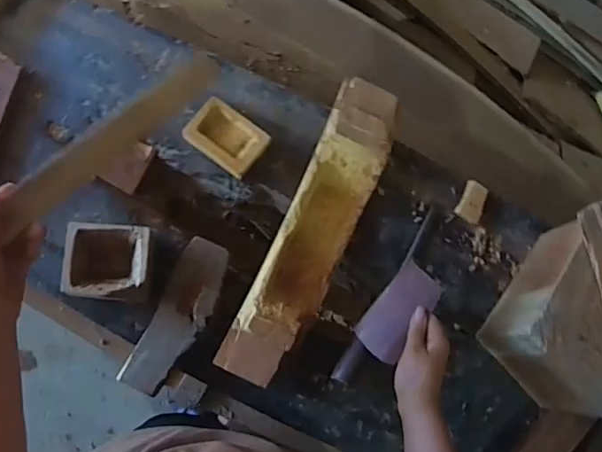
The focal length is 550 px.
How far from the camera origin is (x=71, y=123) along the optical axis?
2.233 feet

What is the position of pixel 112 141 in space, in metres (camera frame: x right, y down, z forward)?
(-0.179, -0.080, 0.492)

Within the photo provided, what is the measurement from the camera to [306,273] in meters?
0.660

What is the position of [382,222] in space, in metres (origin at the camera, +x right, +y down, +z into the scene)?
(0.109, -0.003, 0.720)

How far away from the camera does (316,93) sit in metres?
1.115

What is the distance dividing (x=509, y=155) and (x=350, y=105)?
1.994ft

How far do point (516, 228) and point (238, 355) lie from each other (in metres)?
0.433

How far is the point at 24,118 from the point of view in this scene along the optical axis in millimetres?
670

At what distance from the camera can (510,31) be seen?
51.97 inches

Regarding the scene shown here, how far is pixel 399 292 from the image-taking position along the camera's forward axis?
2.035ft

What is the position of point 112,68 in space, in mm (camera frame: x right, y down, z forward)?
(-259, -221, 705)

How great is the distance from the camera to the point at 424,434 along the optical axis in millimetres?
520

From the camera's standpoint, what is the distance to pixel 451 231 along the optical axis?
2.401 ft

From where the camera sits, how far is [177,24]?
3.427 feet

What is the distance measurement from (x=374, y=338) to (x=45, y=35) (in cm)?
61.2

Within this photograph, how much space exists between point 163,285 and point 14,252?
0.749ft

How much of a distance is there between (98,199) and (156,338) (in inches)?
7.74

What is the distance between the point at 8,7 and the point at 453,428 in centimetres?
88.5
